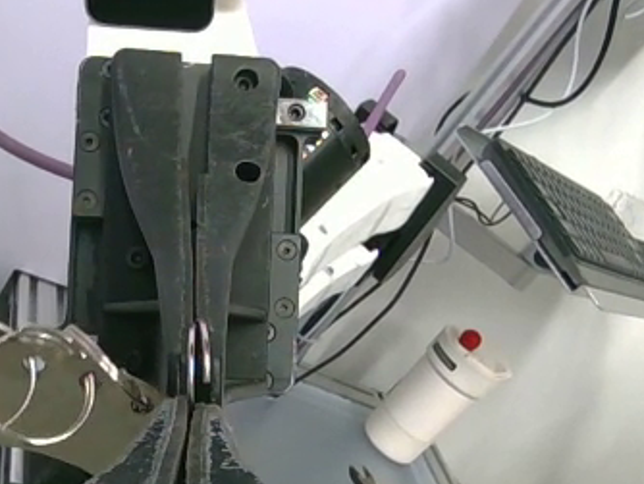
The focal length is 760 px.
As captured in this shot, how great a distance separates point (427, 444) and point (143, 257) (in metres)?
0.736

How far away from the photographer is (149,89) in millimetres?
218

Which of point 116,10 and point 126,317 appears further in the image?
point 116,10

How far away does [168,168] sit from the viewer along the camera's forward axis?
0.669 feet

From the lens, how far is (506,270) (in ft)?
2.768

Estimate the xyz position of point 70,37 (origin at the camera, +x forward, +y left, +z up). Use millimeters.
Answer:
(626, 209, 170)

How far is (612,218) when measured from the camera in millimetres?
829

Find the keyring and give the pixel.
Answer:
(199, 353)

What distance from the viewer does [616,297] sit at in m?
0.642

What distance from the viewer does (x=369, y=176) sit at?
1.622ft

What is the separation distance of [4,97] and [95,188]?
0.468 metres

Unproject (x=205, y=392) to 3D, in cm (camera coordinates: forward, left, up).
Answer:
(15.0, 2.4, -3.0)

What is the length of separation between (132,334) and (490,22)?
63.2 cm

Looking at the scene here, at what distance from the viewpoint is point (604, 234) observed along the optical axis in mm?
747

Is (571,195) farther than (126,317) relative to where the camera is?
Yes

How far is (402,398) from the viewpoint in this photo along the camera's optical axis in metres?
0.881

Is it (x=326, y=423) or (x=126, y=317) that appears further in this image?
(x=326, y=423)

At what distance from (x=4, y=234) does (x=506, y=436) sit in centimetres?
87.4
